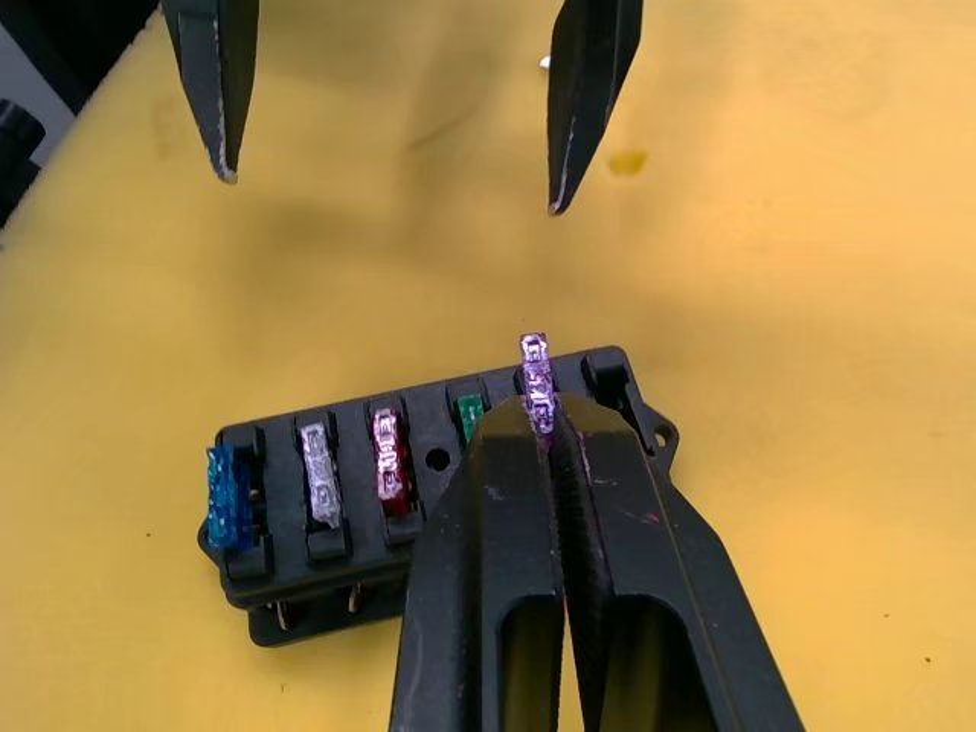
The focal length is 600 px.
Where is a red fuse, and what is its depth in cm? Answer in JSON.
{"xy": [391, 453], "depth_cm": 12.2}
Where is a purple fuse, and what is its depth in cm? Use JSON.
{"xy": [537, 372], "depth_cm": 10.1}
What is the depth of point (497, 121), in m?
0.191
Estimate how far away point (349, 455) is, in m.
0.128
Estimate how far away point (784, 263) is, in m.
0.165
